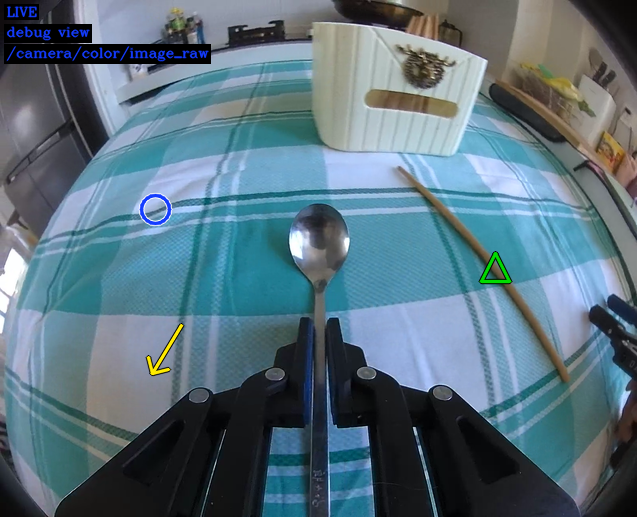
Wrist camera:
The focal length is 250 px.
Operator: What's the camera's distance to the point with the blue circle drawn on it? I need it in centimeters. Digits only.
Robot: 17.8
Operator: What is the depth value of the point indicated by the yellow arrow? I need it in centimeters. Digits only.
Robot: 10.9
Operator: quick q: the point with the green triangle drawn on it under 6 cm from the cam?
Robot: nope
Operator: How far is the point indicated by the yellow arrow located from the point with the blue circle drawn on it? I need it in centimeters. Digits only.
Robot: 13.9
